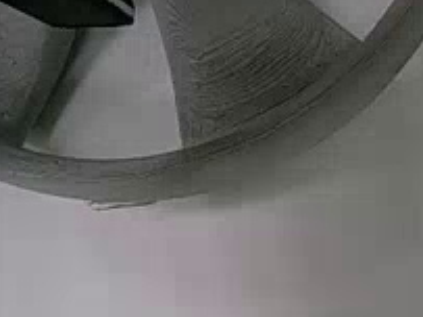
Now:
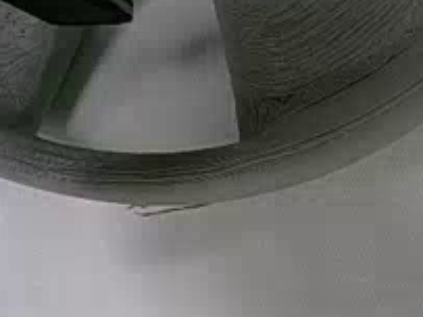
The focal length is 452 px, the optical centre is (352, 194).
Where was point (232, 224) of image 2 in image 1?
[178, 224]
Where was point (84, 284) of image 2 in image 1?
[57, 273]
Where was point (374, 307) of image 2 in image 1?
[292, 296]
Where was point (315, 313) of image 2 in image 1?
[244, 300]
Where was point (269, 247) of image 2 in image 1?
[208, 243]
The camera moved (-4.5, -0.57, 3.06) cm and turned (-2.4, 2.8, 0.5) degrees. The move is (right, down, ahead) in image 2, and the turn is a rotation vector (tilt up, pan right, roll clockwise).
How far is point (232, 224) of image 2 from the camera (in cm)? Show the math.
Match in image 1: (178, 224)
Lens distortion: small
With the camera's turn undone = (178, 224) rotated by (2.4, -2.8, -0.5) degrees = (153, 207)
Shift in x = 153 - 232 = -79 px
Pixels from centre = 153 - 352 = -199 px
Depth = (focal length * move right - pixels from centre * move ahead) / shift = (452 * (-4.5) - (-199) * 3.06) / (-79) = (-2034 - (-608.94)) / (-79) = -1425.06 / (-79) = 18.0 cm
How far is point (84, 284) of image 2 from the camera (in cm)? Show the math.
Match in image 1: (57, 273)
Lens distortion: small
With the camera's turn undone = (57, 273) rotated by (2.4, -2.8, -0.5) degrees = (27, 259)
Shift in x = 27 - 84 = -57 px
Pixels from centre = 27 - 352 = -325 px
Depth = (focal length * move right - pixels from centre * move ahead) / shift = (452 * (-4.5) - (-325) * 3.06) / (-57) = (-2034 - (-994.5)) / (-57) = -1039.5 / (-57) = 18.2 cm
